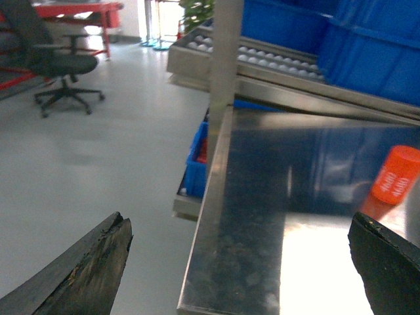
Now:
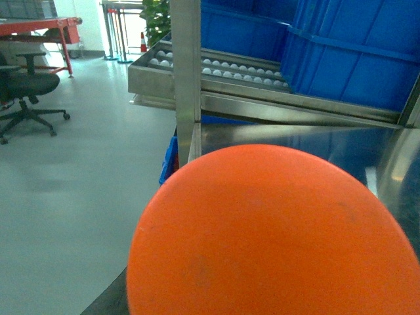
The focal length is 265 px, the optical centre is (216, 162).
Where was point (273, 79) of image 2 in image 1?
[309, 71]
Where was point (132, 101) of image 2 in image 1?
[169, 81]
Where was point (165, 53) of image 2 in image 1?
[203, 38]
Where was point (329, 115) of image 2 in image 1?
[363, 110]
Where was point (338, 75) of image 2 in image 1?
[378, 70]
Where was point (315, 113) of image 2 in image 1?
[349, 106]
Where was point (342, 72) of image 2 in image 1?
[382, 66]
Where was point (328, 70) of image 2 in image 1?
[368, 63]
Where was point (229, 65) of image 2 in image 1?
[265, 54]
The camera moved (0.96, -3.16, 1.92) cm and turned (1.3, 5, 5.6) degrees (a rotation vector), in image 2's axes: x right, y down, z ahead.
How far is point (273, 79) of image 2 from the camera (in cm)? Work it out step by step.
In image 1: (309, 71)
Lens distortion: small
With the camera's turn undone = (309, 71) rotated by (-1.3, -5, -5.6) degrees = (275, 73)
Shift in y = 73 - 79 = -6 px, too small to triangulate
Depth ≈ 102.4 cm
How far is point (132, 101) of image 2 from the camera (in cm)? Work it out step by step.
In image 1: (169, 81)
Lens distortion: small
With the camera's turn undone = (169, 81) rotated by (-1.3, -5, -5.6) degrees = (138, 92)
Shift in y = 92 - 101 = -9 px, too small to triangulate
Depth ≈ 74.1 cm
